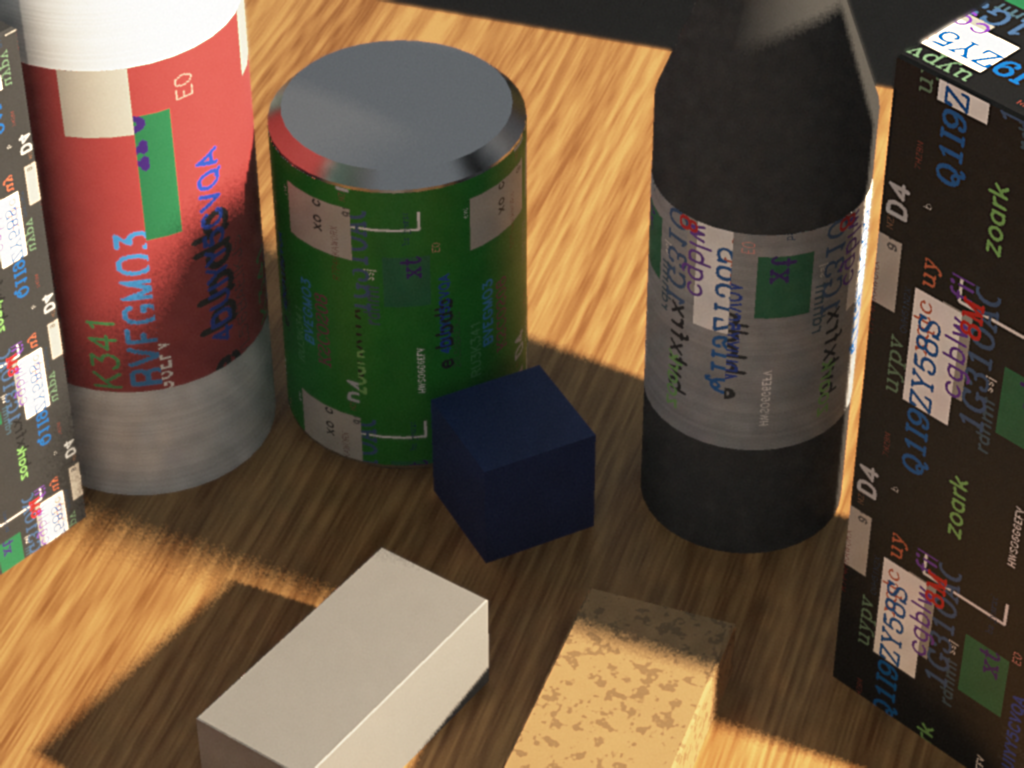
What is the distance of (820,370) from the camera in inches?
29.28

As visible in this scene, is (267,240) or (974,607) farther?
(267,240)

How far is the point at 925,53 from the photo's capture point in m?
0.612

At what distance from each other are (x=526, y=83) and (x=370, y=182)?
241 mm

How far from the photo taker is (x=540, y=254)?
892 mm

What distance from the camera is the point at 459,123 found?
0.757 meters

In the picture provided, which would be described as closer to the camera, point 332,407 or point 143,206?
point 143,206

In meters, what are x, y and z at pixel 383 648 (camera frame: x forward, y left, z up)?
(0.708, 0.034, -0.070)

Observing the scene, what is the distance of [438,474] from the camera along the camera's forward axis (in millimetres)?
794

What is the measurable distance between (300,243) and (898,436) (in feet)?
0.623

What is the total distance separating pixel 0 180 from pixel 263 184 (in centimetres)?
22.5

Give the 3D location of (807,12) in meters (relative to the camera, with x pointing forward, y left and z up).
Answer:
(0.680, -0.075, 0.094)

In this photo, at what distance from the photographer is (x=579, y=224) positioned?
2.968 ft

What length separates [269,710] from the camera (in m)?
0.691

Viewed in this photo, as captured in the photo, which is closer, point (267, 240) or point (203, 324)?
point (203, 324)

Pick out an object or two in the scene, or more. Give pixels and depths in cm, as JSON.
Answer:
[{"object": "can", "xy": [397, 240], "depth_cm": 75.0}]

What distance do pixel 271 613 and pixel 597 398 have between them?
5.26 inches

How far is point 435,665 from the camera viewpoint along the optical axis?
710mm
